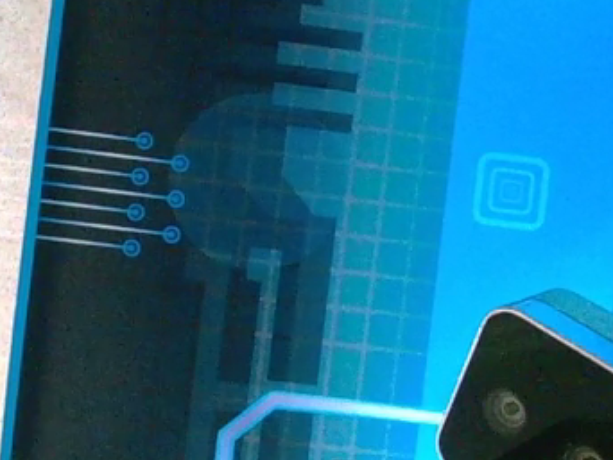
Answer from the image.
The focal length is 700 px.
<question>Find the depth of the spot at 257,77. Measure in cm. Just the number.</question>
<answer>74.0</answer>
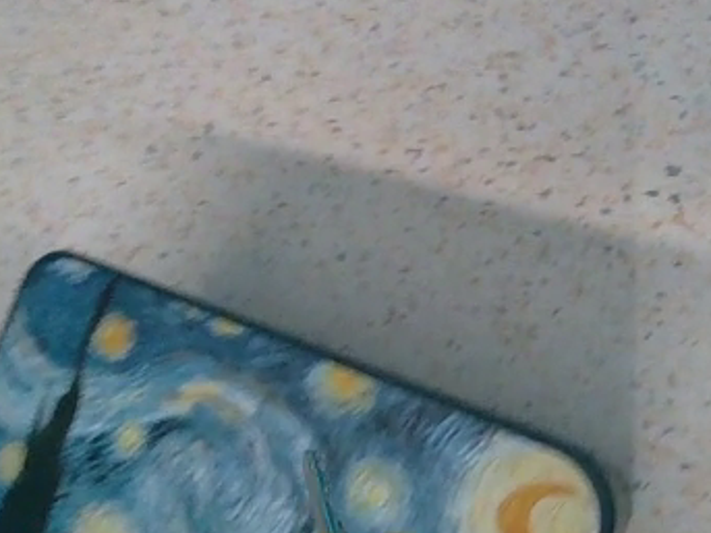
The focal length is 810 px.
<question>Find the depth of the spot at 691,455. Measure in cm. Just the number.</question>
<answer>22.5</answer>
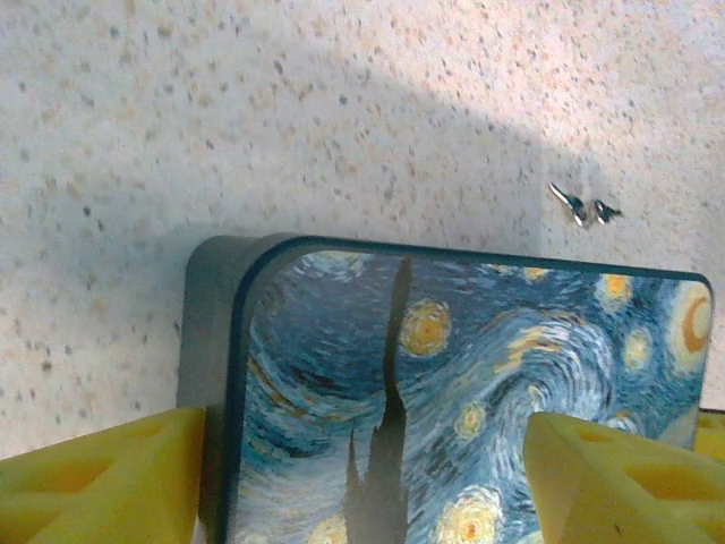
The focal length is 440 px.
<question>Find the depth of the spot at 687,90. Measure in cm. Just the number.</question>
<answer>27.3</answer>
